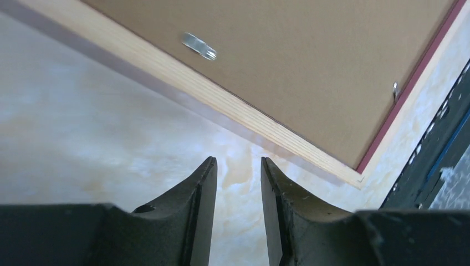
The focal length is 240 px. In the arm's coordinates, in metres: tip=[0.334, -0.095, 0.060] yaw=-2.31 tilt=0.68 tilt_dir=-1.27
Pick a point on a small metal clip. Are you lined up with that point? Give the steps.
Small metal clip: pixel (191, 41)
Where the gripper would land, going straight down: (215, 140)
Offset right in the image ~ -0.016 m
Offset up in the image ~ 0.075 m
Image right, in the arm's axes = (cos(yaw), sin(yaw)) = (cos(-2.31), sin(-2.31)) = (-0.674, -0.739)
Image up, in the arm's axes = (-sin(yaw), cos(yaw)) = (0.739, -0.674)
Move = offset right * image right + offset up * image up = -0.016 * (-0.674, -0.739) + 0.075 * (0.739, -0.674) = (0.066, -0.039) m
New position = tip + move = (0.334, -0.095) + (0.066, -0.039) = (0.400, -0.134) m
Length of the move = sqrt(0.066**2 + (-0.039)**2) = 0.077 m
Lined up (within 0.02 m)? 0.077 >= 0.02, so no
